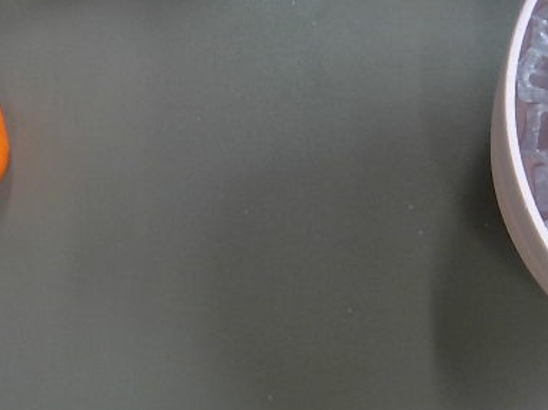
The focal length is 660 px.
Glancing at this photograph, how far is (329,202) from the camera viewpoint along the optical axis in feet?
1.04

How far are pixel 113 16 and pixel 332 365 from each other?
8.09 inches

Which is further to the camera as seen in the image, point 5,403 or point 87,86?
point 87,86

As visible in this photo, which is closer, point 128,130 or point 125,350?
point 125,350

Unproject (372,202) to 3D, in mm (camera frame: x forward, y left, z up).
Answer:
(318, -47, 1)

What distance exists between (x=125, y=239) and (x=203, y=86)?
0.09 meters

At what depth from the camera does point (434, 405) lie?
0.980 feet

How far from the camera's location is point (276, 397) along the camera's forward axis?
299mm

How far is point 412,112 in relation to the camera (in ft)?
1.08

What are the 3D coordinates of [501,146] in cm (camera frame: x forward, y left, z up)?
(23.6, -7.9, 2.0)

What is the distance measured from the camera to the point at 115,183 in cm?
31.9

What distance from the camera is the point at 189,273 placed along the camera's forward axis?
31.0cm

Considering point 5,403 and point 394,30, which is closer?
point 5,403

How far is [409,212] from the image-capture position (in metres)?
0.32

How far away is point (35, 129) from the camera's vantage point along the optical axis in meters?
0.33

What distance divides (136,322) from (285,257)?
7.6 cm

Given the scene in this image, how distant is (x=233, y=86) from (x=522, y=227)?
0.518ft

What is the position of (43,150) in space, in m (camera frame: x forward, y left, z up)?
(0.323, 0.114, 0.027)

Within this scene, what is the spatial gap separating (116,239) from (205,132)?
68mm

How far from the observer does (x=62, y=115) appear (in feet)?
1.07

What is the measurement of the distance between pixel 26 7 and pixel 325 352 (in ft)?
0.76
